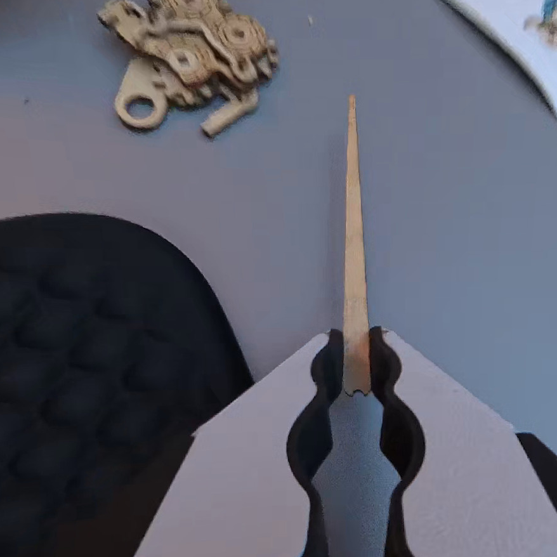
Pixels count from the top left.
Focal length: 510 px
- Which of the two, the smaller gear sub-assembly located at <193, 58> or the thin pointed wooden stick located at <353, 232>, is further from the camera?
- The smaller gear sub-assembly.
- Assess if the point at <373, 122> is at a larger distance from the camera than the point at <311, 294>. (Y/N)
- Y.
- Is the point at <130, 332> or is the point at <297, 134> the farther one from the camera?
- The point at <297, 134>.
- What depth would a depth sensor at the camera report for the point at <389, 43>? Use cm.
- 22.8 centimetres.
